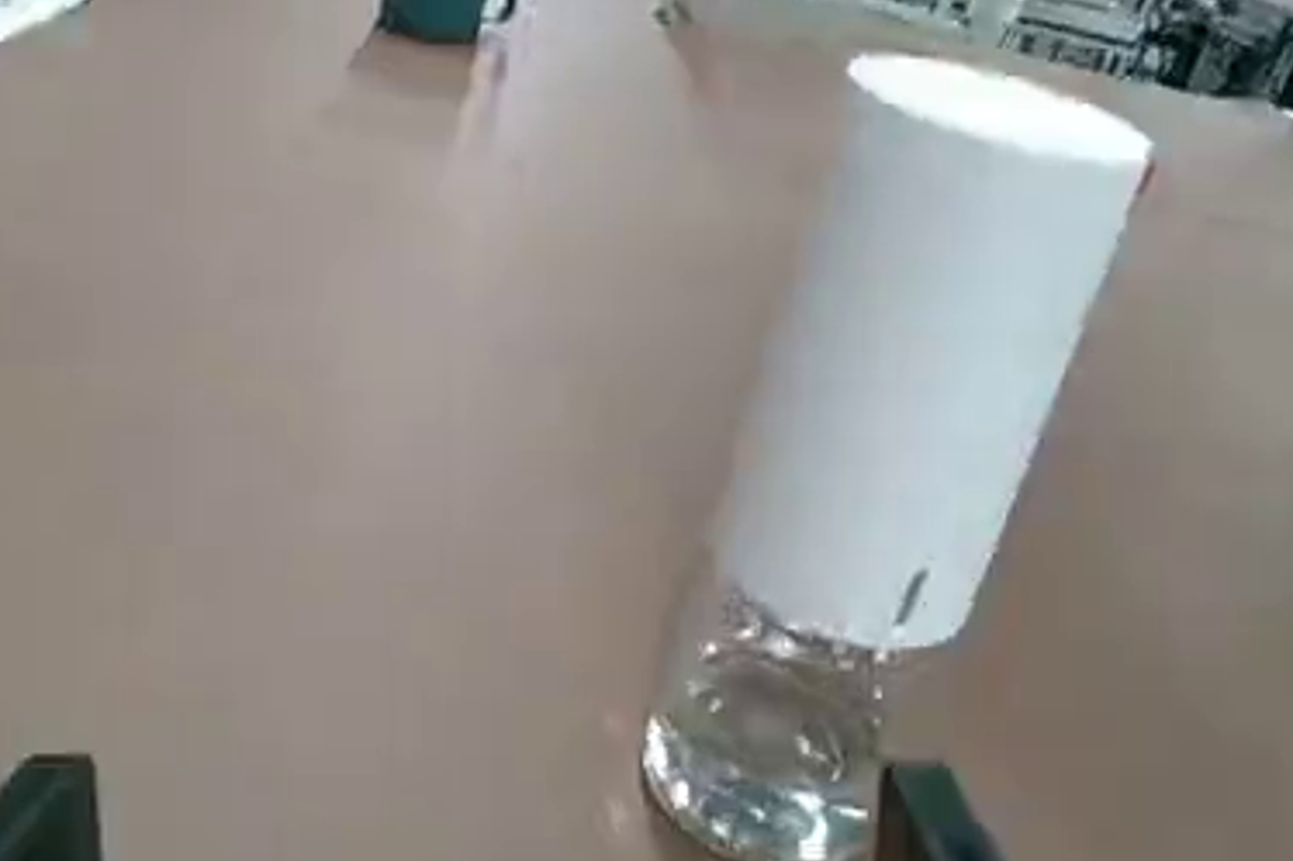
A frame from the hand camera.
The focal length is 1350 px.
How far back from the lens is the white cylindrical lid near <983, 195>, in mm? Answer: The white cylindrical lid near <983, 195> sits about 242 mm away.
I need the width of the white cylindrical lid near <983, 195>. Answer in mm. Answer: About 54 mm.
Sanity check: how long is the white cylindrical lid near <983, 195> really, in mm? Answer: It comes to about 120 mm.
